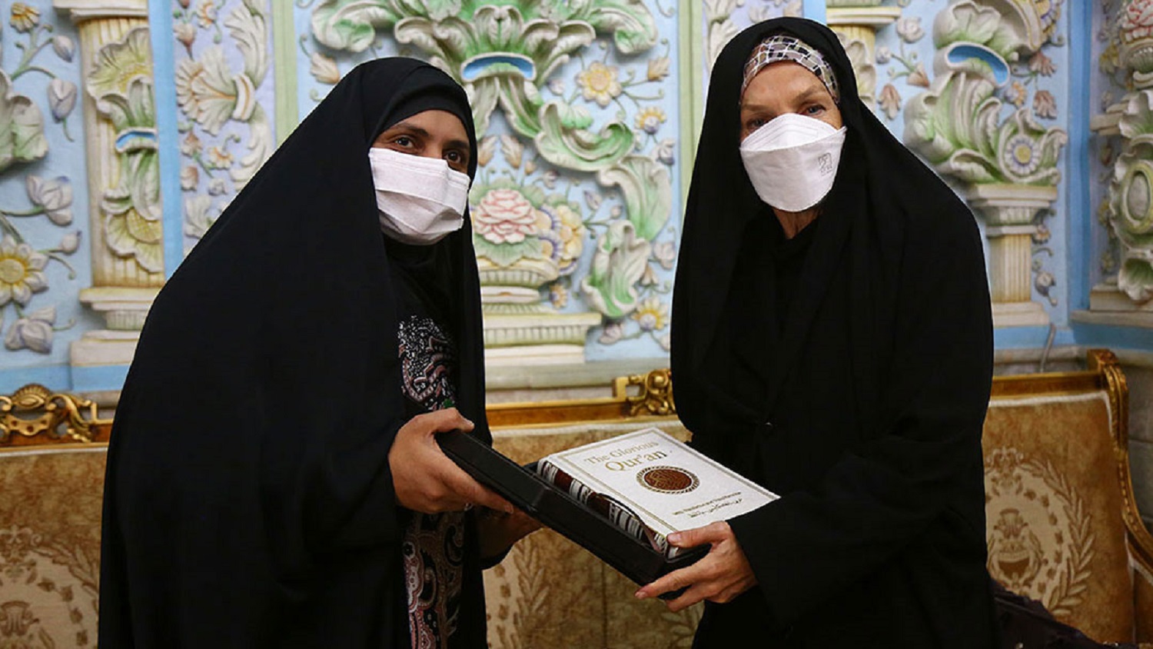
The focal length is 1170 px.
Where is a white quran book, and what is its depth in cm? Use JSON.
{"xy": [652, 485], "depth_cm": 121.3}
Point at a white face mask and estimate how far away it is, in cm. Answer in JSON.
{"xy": [792, 161], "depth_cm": 131.4}
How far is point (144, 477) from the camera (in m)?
1.174
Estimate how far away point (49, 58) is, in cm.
185.1
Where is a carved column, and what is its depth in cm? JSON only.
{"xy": [1012, 247], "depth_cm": 219.2}
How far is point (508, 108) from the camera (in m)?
1.989
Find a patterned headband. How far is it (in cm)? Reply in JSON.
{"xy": [793, 54], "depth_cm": 133.9}
